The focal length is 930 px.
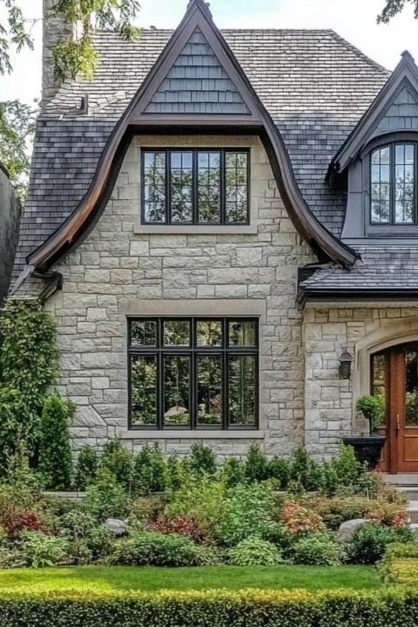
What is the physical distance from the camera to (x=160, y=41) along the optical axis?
61.2ft

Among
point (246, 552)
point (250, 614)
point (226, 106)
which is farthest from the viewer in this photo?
point (226, 106)

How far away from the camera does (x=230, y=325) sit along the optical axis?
15144mm

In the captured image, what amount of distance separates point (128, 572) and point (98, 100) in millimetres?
9902

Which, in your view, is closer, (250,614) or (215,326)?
(250,614)

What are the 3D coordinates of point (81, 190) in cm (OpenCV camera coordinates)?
(-217, -211, 1591)

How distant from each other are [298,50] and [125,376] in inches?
301

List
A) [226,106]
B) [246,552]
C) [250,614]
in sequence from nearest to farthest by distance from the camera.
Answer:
[250,614]
[246,552]
[226,106]

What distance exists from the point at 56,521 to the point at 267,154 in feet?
21.6

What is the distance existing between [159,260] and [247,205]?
1685 mm

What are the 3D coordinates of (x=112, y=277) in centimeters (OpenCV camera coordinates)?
(-154, -58, 1504)

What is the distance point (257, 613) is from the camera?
7.44 m

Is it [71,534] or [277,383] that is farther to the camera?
[277,383]

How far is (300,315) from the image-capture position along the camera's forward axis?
14.9 meters

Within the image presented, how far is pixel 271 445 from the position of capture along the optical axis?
1487 cm

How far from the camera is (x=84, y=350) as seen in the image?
15.1 m

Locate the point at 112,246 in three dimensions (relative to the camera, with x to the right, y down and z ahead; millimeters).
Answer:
(-1544, -1093, 15040)

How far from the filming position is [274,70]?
17.6 meters

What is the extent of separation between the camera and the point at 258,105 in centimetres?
1457

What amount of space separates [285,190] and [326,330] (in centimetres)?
229

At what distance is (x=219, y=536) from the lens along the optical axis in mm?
10838

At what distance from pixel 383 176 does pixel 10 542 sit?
813cm
